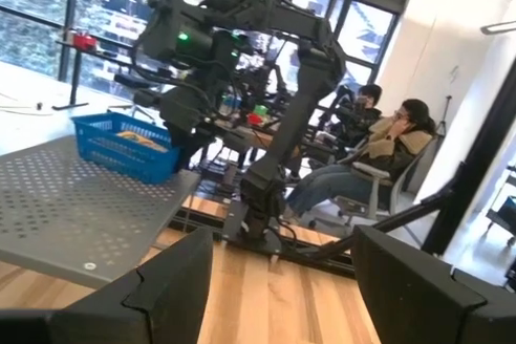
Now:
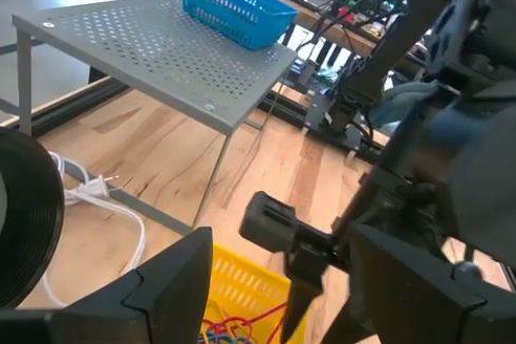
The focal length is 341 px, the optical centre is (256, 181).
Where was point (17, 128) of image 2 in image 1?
out of view
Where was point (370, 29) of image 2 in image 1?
[277, 127]
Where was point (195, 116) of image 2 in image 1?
[75, 280]
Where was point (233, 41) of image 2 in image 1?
[130, 177]
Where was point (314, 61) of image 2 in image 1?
[235, 161]
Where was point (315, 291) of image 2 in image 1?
moved
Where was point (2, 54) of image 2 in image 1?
out of view
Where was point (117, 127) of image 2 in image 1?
[7, 287]
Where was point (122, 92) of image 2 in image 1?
hidden
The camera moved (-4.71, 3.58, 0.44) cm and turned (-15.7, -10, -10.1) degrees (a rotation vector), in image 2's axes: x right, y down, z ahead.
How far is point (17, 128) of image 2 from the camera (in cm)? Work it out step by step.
In image 1: out of view, so can't triangulate
Depth ≈ 39.7 cm
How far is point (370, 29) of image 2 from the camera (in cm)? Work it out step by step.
In image 1: (277, 127)
Lens distortion: small
Without the rotation = (277, 127) rotated by (15.7, 10, 10.1) degrees = (362, 32)
Parallax in x = 362 − 370 = -8 px, too small to triangulate
Depth ≈ 189.7 cm
